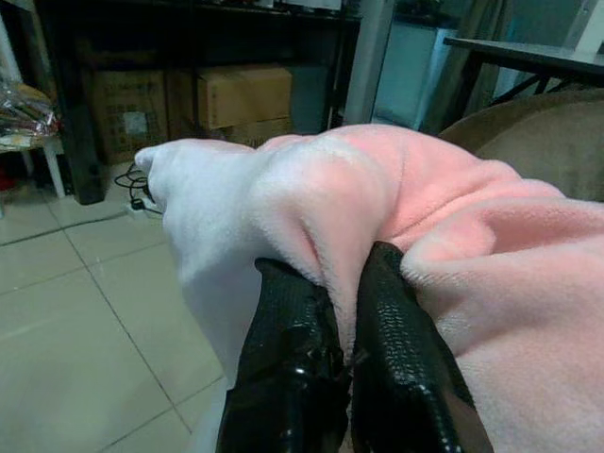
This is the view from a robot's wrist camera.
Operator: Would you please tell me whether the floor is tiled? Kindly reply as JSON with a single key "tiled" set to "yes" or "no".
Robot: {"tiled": "yes"}
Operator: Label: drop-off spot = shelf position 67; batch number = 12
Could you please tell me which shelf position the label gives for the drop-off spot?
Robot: The label gives shelf position 67 for the drop-off spot.
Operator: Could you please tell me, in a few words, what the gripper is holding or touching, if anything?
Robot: A soft pink and white fabric
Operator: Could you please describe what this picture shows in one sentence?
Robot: A gripper with two black fingers is at a soft pink and white fabric in a room with a tiled floor, with cardboard boxes on a dark shelf behind.
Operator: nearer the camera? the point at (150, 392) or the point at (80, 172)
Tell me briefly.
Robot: The point at (150, 392) sits closer.
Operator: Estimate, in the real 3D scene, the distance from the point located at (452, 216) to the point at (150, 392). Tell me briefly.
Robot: They're about 904 millimetres apart.
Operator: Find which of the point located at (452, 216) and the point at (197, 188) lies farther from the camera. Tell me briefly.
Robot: It's the point at (197, 188).
